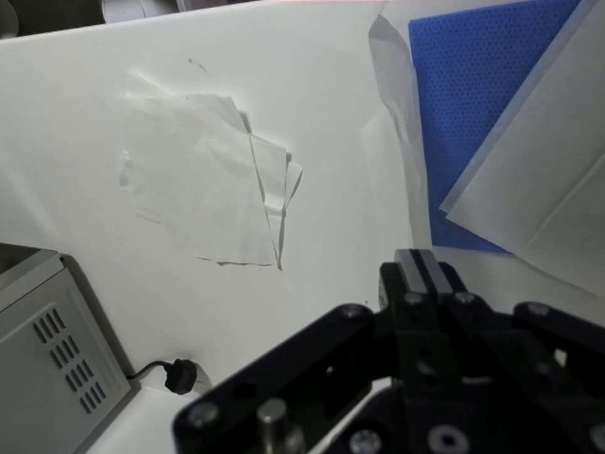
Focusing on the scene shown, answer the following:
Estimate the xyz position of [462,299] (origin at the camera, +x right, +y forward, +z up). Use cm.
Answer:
(4.7, 12.4, -2.1)

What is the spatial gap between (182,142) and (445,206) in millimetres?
269

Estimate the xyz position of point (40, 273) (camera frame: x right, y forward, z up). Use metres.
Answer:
(-0.351, 0.606, -0.062)

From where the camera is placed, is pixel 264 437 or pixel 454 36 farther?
pixel 454 36

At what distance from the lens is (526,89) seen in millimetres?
288

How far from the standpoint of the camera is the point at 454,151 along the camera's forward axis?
33.2cm

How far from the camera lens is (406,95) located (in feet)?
1.01

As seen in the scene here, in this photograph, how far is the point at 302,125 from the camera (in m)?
0.39

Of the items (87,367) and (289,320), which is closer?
(289,320)

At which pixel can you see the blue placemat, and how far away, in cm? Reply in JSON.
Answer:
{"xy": [447, 94], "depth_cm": 31.4}

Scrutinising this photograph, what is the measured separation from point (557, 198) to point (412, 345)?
279 mm

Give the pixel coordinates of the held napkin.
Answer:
(399, 126)

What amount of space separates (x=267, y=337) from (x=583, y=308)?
0.36 m

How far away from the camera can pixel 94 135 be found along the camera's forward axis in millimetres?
504

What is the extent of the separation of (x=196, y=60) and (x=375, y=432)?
1.272 feet

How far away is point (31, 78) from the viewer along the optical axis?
1.639ft

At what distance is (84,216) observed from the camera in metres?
0.59

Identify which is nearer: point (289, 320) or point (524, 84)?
point (524, 84)

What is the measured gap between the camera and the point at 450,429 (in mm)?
70
